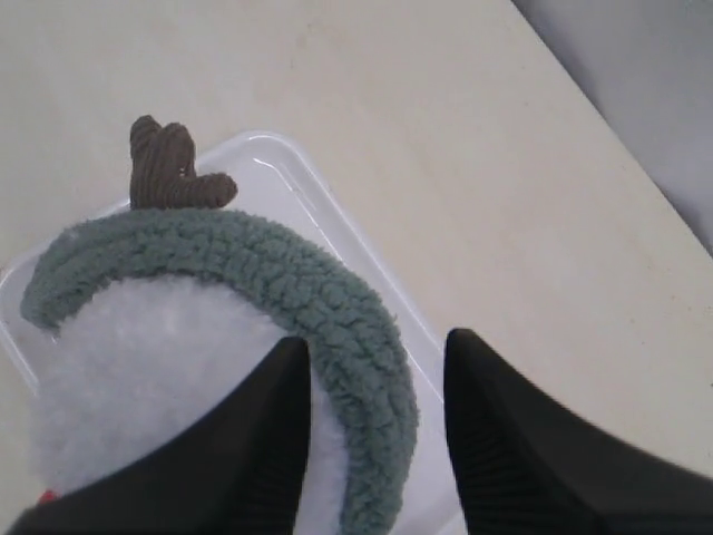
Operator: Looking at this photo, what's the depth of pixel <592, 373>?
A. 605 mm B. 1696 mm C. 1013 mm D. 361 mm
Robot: D
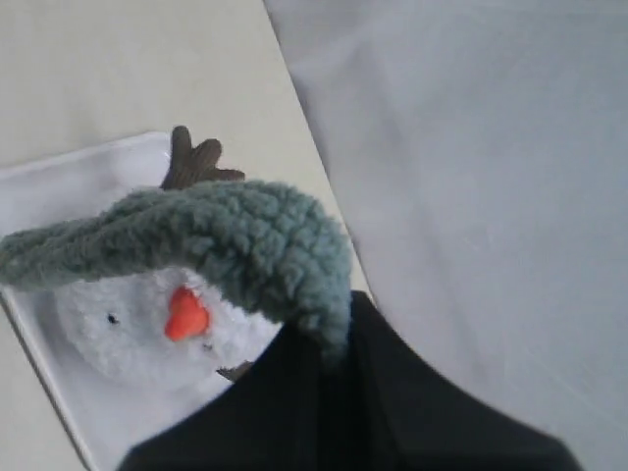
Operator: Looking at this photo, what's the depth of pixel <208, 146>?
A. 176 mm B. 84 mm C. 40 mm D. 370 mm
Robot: D
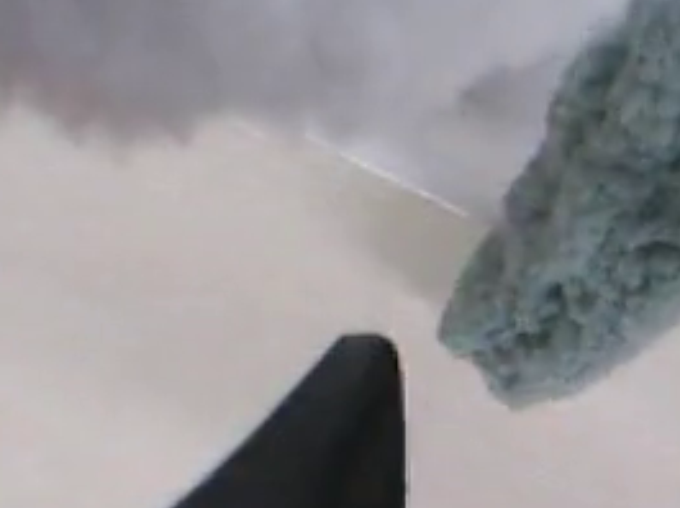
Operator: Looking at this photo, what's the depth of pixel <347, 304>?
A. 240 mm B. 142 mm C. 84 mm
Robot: A
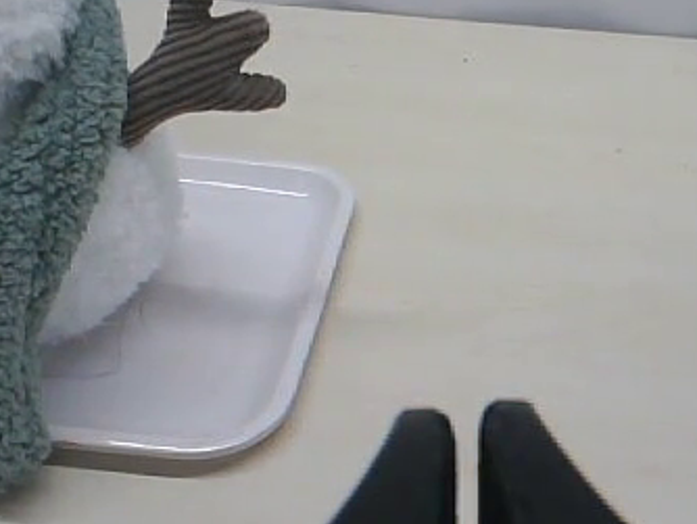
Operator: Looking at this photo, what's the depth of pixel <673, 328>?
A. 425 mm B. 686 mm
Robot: A
